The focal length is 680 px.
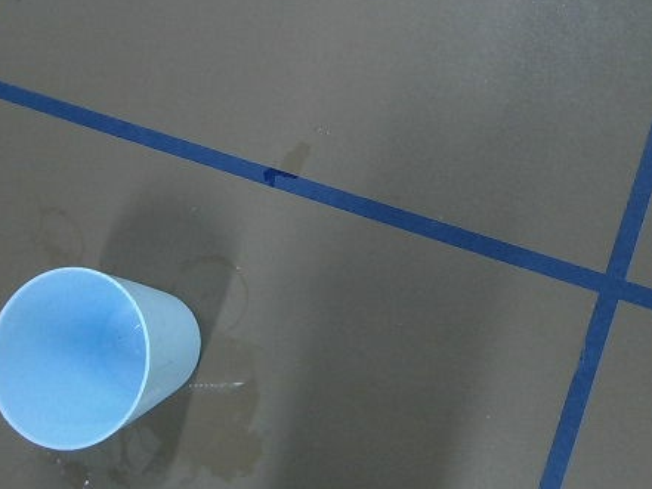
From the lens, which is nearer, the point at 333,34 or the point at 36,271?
the point at 333,34

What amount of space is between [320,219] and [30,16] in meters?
0.218

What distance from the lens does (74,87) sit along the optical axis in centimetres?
40.4

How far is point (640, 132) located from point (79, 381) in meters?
0.317

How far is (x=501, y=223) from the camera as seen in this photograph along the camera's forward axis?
35.0 cm

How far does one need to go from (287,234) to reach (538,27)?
175mm

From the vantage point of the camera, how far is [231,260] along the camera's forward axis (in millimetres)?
378

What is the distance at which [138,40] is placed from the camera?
0.398 metres

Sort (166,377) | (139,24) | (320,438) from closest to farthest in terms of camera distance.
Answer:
(166,377) < (320,438) < (139,24)

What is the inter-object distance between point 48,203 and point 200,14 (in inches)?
5.52

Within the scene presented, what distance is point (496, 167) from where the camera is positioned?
1.157 feet

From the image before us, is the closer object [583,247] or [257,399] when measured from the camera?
[583,247]

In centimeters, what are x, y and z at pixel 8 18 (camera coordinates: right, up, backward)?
(-19.2, 13.7, -41.7)

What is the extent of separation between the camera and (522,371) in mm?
344

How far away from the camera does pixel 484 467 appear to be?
345mm

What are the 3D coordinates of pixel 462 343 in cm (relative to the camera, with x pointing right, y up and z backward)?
(7.0, -5.1, -35.1)

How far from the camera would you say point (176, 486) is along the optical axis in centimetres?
37.6

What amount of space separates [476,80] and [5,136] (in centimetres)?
27.6

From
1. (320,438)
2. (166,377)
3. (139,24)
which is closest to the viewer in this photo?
(166,377)

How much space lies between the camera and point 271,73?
38.1 cm

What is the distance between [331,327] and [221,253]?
0.074 m

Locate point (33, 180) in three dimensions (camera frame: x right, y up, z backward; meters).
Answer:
(-0.170, 0.037, -0.405)

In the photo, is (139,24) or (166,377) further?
(139,24)
